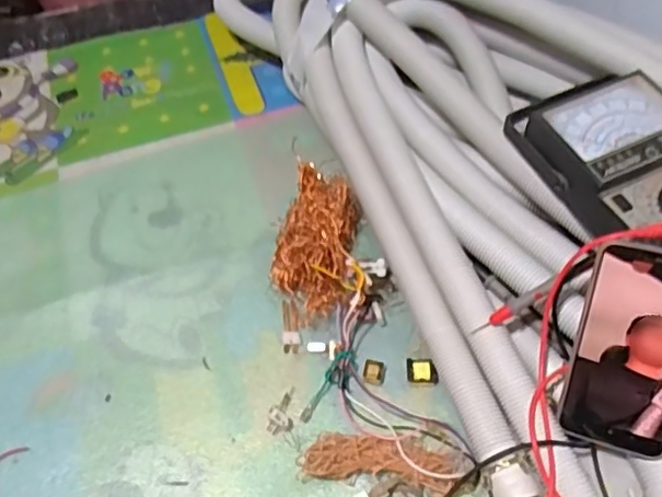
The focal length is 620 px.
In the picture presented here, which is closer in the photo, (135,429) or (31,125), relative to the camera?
(135,429)

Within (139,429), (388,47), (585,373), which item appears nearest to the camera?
(585,373)

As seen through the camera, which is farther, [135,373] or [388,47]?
[388,47]

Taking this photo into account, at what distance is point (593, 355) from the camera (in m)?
0.450

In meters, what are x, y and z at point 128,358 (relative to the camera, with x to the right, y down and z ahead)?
(-0.181, 0.098, 0.551)

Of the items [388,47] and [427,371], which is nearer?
[427,371]

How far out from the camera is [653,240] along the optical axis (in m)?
0.432

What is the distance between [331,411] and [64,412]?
0.748ft

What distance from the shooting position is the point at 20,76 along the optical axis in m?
0.790

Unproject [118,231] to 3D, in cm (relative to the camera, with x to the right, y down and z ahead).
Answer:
(-21.8, -1.7, 63.4)

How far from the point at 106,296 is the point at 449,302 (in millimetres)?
321

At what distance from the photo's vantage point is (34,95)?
767mm

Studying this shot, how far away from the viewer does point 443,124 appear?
589 mm

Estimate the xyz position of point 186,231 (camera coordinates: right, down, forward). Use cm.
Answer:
(-14.8, -1.7, 63.1)

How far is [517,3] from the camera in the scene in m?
0.622

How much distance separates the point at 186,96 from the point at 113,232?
0.212 meters

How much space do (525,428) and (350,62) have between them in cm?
37.4

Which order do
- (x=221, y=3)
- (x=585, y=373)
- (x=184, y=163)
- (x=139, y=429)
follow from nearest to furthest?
(x=585, y=373), (x=139, y=429), (x=184, y=163), (x=221, y=3)

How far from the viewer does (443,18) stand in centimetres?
65.3

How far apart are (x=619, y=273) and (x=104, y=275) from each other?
0.452m

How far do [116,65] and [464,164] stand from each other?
1.575ft

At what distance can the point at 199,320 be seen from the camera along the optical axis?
1.875ft

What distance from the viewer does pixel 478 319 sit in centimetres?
50.5
